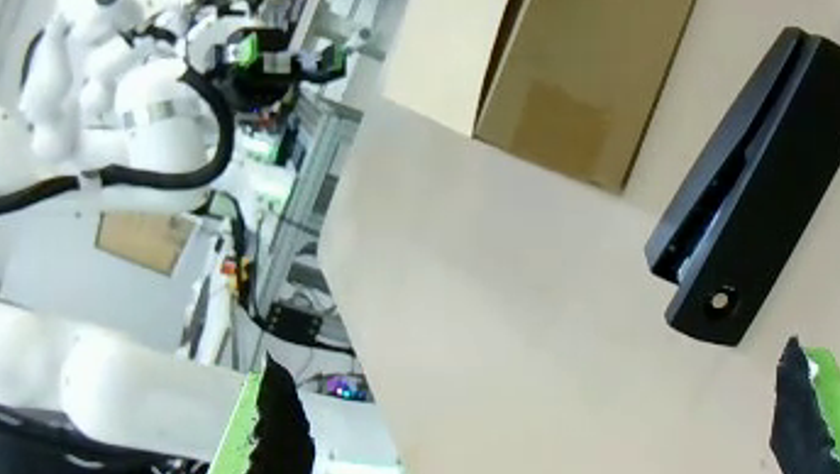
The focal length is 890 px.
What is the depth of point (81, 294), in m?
5.335
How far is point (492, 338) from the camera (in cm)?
54.3
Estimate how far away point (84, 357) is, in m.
0.825
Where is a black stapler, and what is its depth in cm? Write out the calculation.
Position in the image: (743, 208)
Endpoints: (675, 325), (834, 44)
Span in pixels = √((834 − 675)² + (325 − 44)²) = 323 px
True span ≈ 12.0 cm
Depth = focal length × true span / span in pixels = 890 × 12.0 / 323 = 33.1 cm
